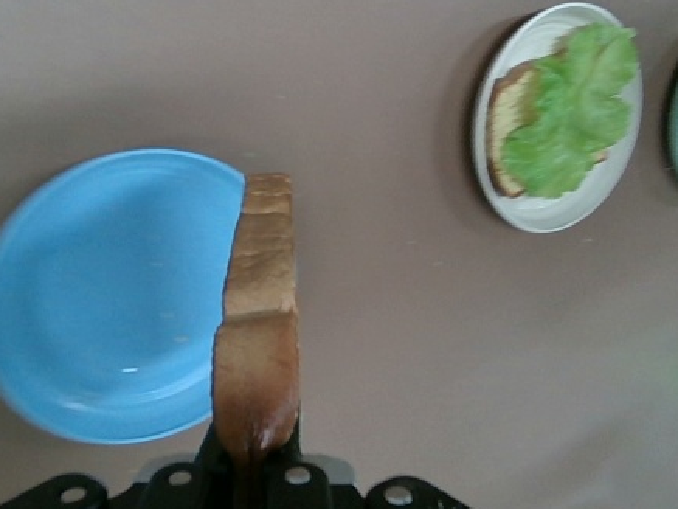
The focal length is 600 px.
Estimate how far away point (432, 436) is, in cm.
57.3
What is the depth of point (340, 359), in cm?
50.1
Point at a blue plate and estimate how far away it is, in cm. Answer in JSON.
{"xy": [104, 273], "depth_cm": 38.6}
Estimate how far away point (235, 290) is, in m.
0.154
